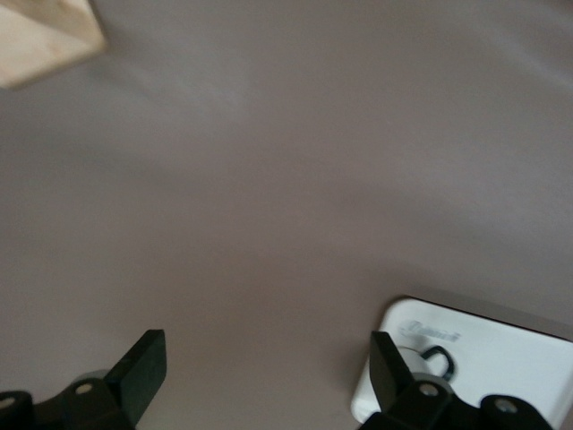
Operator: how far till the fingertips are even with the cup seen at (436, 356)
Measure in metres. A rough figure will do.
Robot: 0.34 m more.
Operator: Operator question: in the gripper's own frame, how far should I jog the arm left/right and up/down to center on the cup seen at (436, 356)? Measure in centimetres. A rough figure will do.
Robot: Go 23 cm right and 17 cm down.
